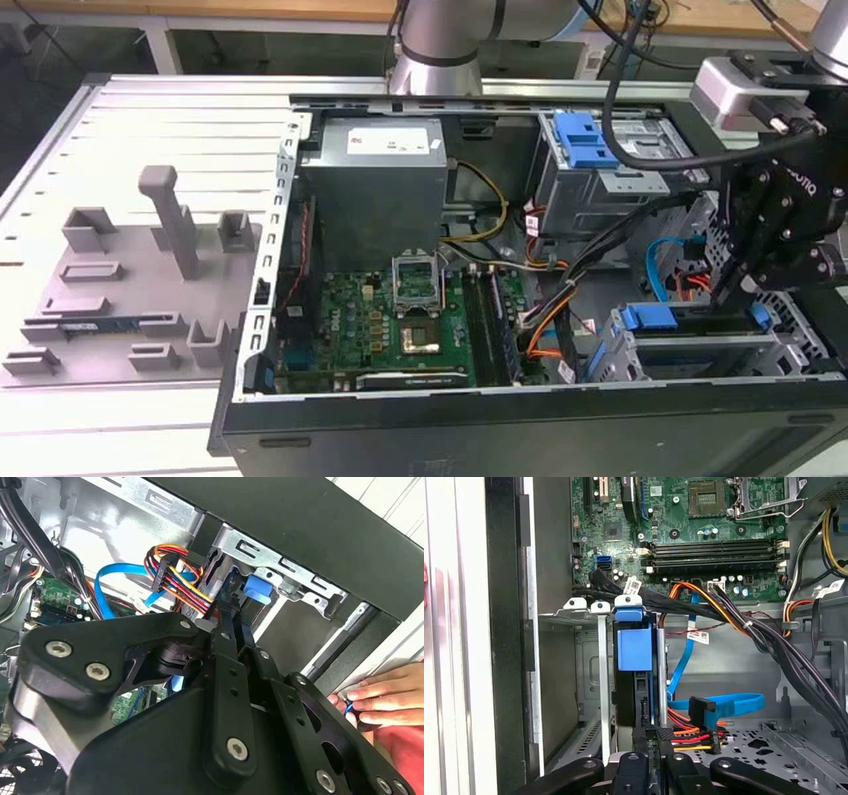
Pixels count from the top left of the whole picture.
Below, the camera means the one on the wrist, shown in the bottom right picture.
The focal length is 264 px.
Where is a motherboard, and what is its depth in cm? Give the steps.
Position in the image: (689, 516)
Opposite edges: (573, 539), (785, 539)
Apparent span = 785 - 573 = 212 px
True span ~ 23.8 cm
Depth = focal length * true span / apparent span = 264 * 23.8 / 212 = 29.6 cm
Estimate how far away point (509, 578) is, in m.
0.155
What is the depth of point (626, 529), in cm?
30.6
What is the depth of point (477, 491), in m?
0.338
